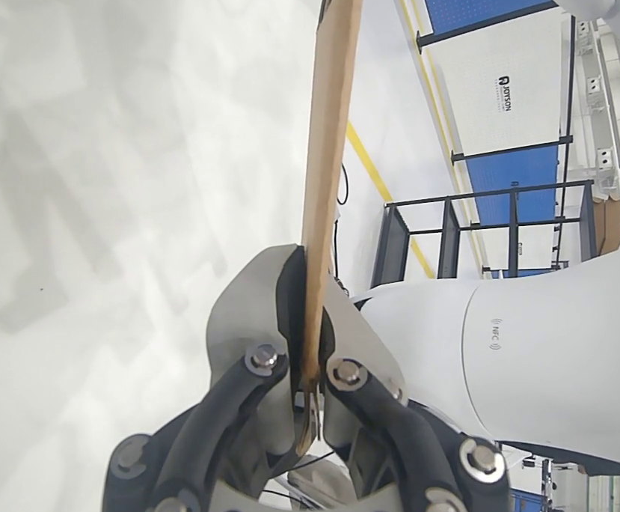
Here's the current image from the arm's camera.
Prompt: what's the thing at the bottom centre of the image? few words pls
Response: a two-finger robot gripper

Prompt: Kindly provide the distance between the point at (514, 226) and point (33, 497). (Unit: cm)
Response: 209.1

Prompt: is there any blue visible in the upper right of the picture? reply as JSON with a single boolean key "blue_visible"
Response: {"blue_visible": true}

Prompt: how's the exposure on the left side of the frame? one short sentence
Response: It's very bright and washed out, with only faint soft shadows.

